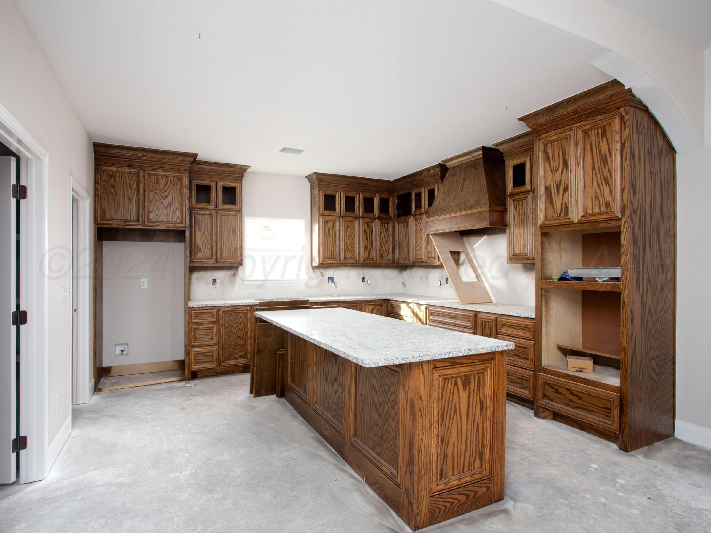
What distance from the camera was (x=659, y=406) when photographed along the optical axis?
3066 millimetres

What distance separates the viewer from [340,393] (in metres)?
2.85

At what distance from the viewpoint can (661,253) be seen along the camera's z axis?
309 cm

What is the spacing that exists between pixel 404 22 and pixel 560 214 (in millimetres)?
1982

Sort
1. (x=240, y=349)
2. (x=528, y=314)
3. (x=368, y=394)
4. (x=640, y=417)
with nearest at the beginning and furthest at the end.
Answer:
(x=368, y=394) < (x=640, y=417) < (x=528, y=314) < (x=240, y=349)

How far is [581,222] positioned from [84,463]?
155 inches

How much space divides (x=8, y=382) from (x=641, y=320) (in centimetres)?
416

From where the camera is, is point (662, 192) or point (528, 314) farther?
point (528, 314)

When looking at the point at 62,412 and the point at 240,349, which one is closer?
the point at 62,412

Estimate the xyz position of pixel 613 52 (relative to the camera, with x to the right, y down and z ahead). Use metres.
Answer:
(1.54, -1.28, 2.45)

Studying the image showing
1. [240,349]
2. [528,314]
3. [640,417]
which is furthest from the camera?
[240,349]

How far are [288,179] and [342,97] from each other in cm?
291

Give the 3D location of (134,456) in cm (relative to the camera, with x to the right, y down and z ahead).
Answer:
(-152, 131, 284)

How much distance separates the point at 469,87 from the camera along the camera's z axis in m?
3.09

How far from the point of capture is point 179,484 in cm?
247

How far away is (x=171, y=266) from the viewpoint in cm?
529

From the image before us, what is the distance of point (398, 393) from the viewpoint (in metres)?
2.12

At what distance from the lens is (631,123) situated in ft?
9.51

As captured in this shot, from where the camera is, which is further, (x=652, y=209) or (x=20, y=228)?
(x=652, y=209)

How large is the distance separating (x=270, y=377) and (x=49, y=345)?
1.99 metres

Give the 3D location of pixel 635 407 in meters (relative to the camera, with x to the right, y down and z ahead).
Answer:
(1.99, 1.00, 2.92)

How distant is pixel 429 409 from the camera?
2012 mm

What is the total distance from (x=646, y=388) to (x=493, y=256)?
223 centimetres
